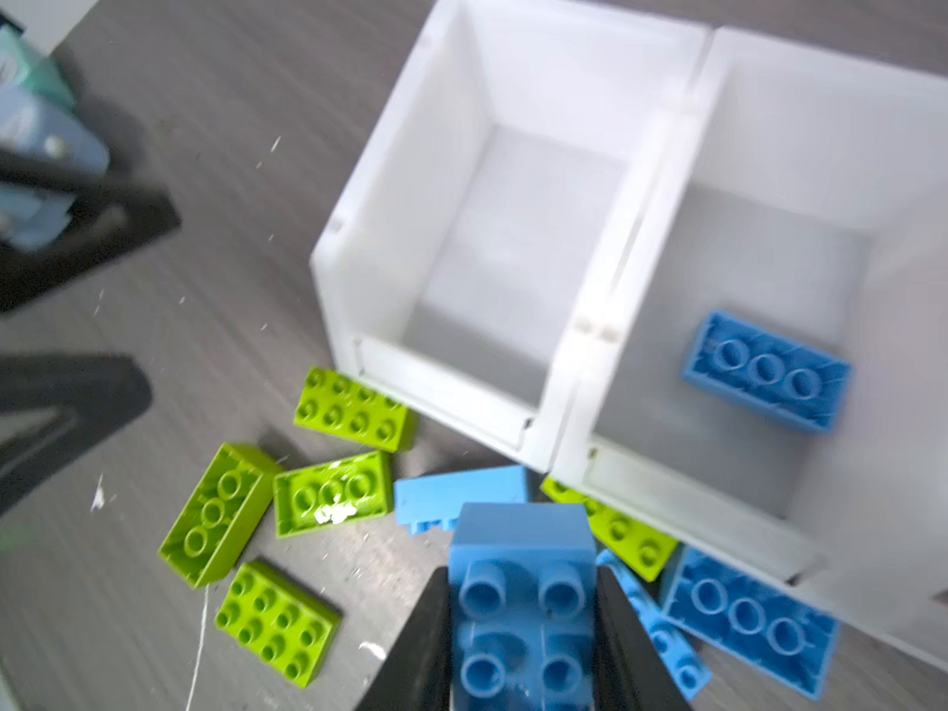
From the camera's view, a person staring at the blue lego at <775, 376> hears 'look at the green brick at <226, 507>'. Which way do they turn, left or right?
Left.
If tape were laid horizontally from the left edge of the picture, which would it reach using less tape, the green brick at <226, 507> or the blue lego at <775, 376>?
The green brick.
